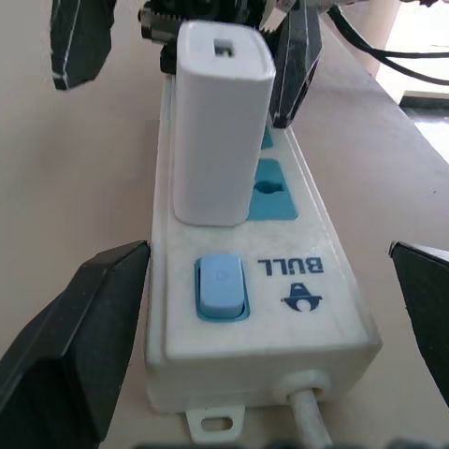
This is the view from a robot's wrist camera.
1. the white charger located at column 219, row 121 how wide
2.3 cm
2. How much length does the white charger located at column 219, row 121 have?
5.8 cm
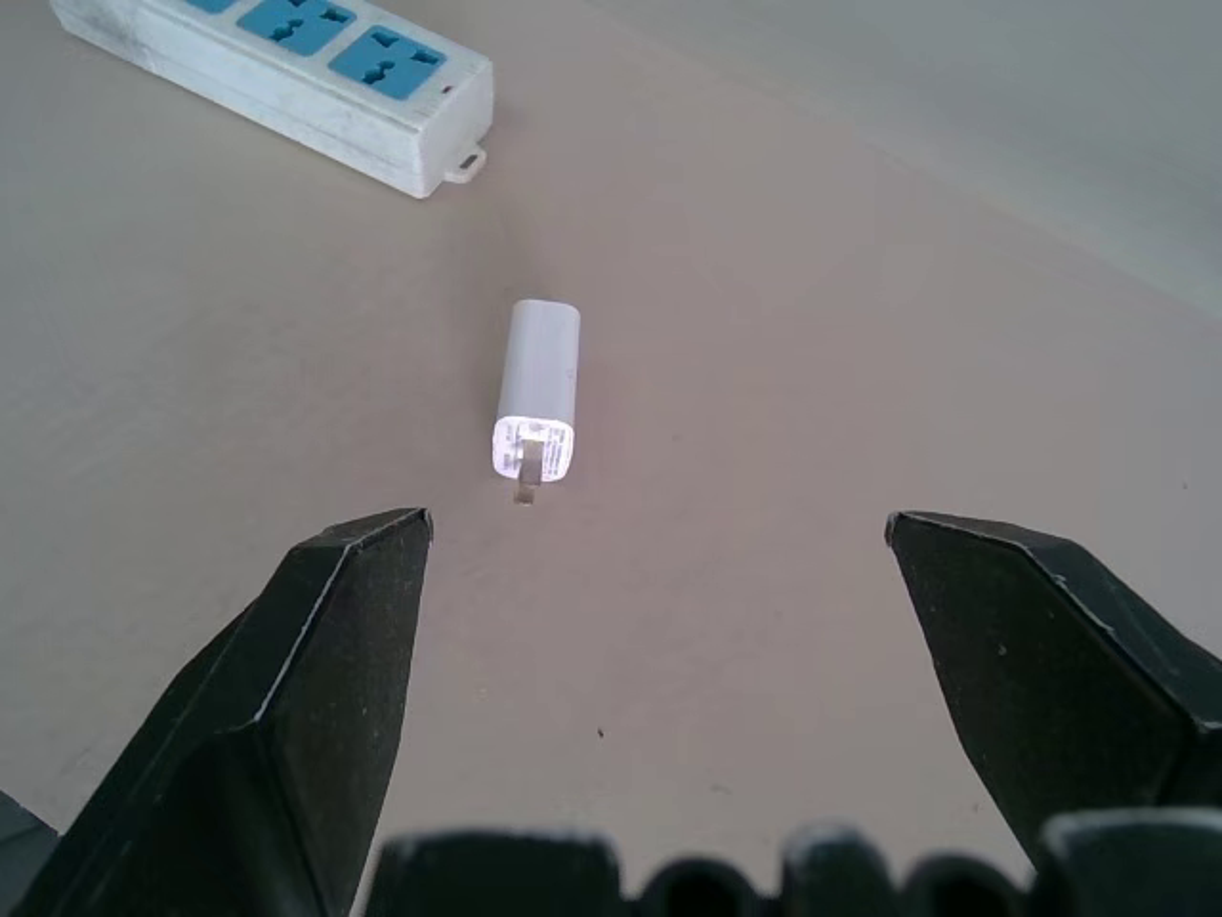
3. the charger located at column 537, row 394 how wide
2.4 cm
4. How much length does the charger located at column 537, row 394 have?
7.0 cm
